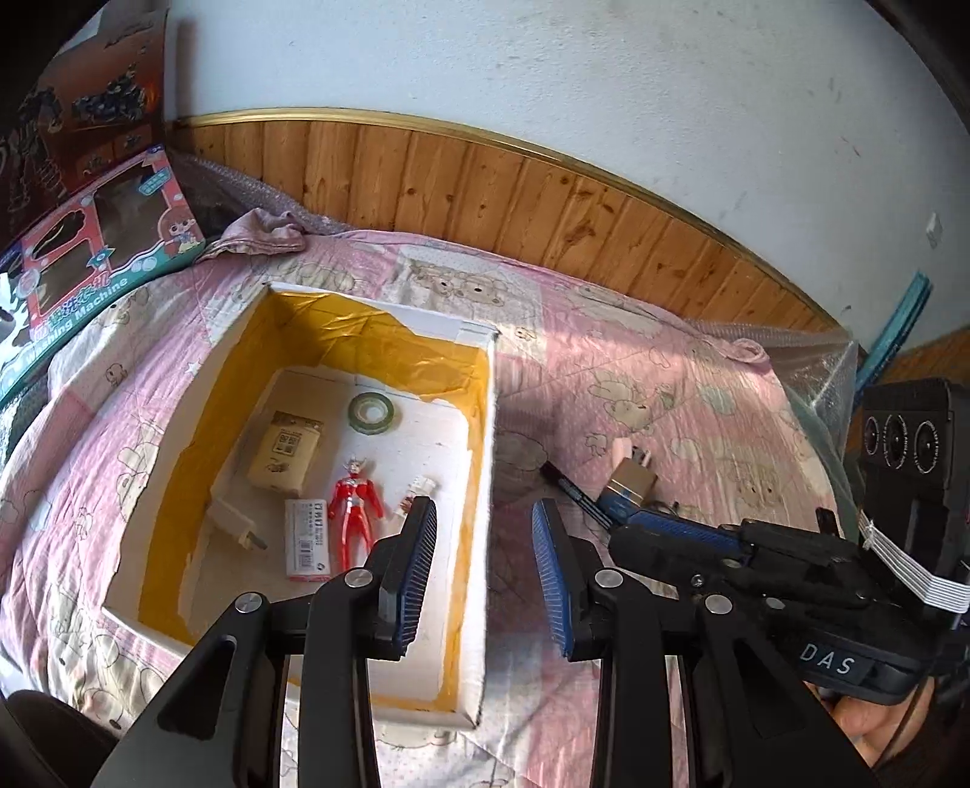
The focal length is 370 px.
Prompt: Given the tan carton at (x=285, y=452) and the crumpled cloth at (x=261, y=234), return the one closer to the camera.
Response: The tan carton.

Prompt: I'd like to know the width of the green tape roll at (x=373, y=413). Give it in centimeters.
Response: I'd put it at 5.0 centimeters.

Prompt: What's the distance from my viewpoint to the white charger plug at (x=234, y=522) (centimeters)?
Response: The white charger plug at (x=234, y=522) sits about 24.2 centimeters away.

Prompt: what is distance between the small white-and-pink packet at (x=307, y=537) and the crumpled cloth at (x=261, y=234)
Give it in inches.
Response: About 19.1 inches, straight-line.

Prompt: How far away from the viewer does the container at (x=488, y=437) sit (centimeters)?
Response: I'd say 25.0 centimeters.

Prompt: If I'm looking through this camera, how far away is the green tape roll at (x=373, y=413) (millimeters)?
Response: It's about 378 millimeters away.

